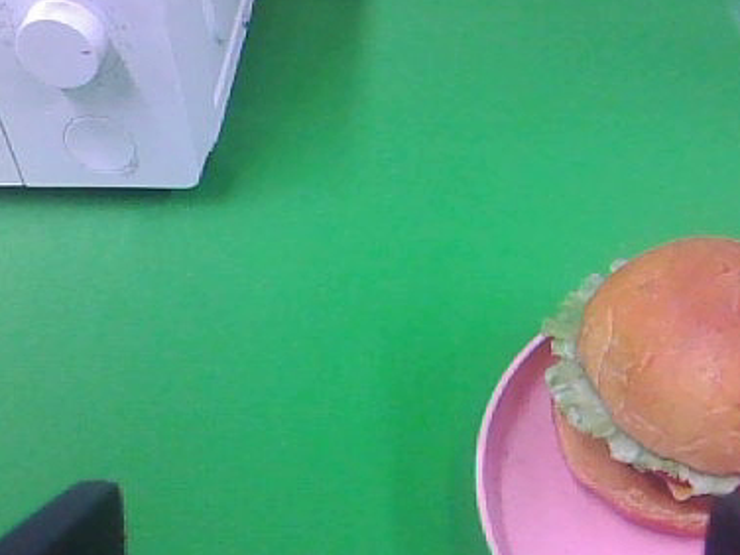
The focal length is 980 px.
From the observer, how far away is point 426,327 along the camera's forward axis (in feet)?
1.532

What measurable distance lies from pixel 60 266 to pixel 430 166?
0.202 m

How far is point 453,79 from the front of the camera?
607 millimetres

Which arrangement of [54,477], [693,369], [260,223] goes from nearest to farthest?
[693,369] → [54,477] → [260,223]

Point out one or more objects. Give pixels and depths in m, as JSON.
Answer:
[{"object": "burger", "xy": [713, 380], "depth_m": 0.332}]

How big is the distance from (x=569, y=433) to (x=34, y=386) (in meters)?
0.237

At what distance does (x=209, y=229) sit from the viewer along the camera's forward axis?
51.8 centimetres

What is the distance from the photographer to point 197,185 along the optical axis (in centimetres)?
54.2

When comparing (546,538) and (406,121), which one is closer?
(546,538)

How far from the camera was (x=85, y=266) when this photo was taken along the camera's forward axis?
502 mm

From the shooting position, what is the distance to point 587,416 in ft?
1.194

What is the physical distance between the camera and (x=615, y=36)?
0.636 meters

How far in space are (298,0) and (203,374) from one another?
1.057ft

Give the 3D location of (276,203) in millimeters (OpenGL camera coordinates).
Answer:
(-50, 39, -532)

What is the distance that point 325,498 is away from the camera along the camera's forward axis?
40.4 centimetres

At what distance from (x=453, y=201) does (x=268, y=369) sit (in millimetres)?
146

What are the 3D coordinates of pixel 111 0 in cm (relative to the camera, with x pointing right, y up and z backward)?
(-11.3, 12.1, -44.5)

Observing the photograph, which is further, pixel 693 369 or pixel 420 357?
pixel 420 357
